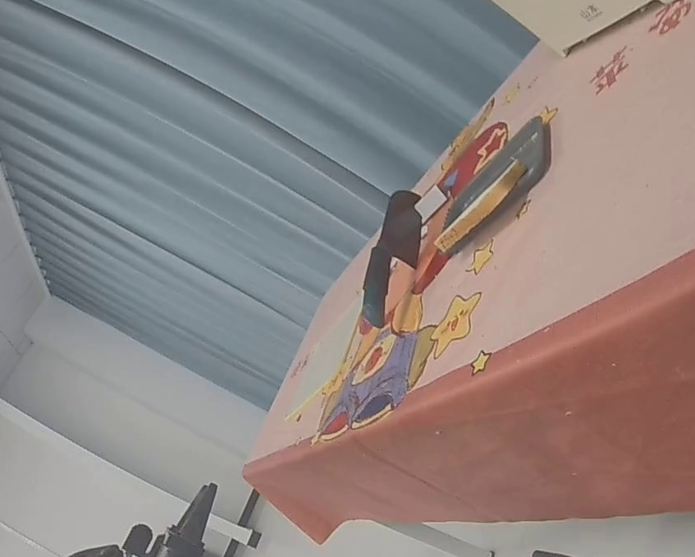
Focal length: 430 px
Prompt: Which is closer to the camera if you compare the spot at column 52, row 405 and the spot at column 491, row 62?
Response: the spot at column 491, row 62

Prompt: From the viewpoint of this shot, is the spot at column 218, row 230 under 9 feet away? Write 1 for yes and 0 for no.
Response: 1

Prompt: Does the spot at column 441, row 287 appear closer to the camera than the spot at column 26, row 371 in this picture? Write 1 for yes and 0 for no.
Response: 1

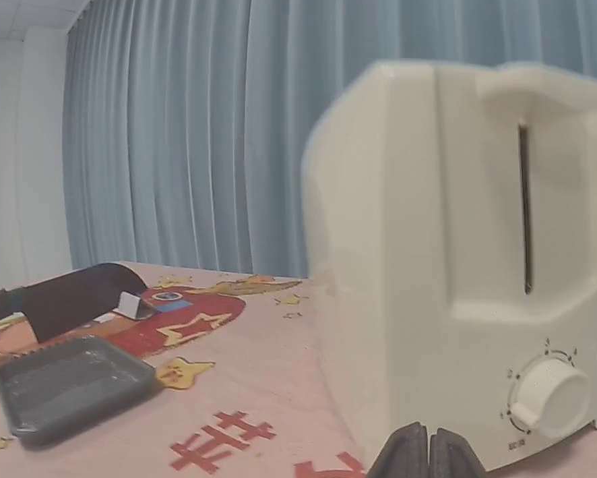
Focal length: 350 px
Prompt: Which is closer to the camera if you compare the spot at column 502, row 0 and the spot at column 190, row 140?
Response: the spot at column 502, row 0

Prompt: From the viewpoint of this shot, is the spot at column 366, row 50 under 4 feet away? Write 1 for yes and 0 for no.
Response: 1

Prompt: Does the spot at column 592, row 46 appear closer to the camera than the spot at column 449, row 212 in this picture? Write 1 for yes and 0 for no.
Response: 0

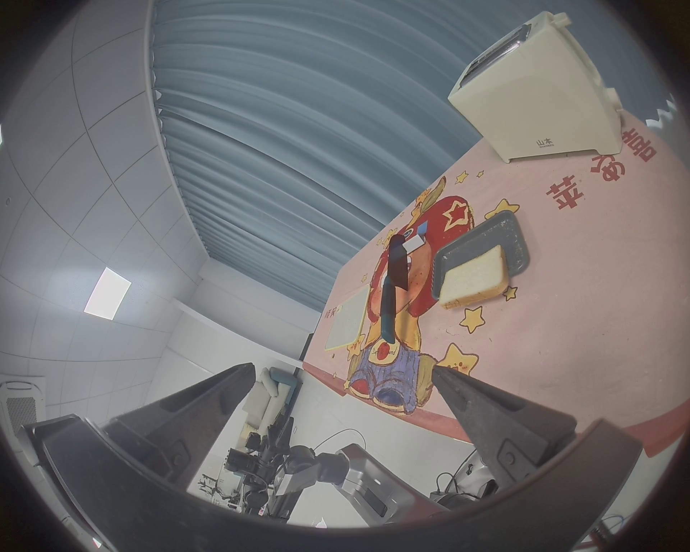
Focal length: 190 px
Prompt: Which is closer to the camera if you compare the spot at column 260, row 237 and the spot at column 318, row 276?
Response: the spot at column 260, row 237

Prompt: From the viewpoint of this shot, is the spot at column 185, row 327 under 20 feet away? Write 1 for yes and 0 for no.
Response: 1

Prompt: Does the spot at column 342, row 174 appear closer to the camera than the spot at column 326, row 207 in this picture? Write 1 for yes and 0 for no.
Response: 1

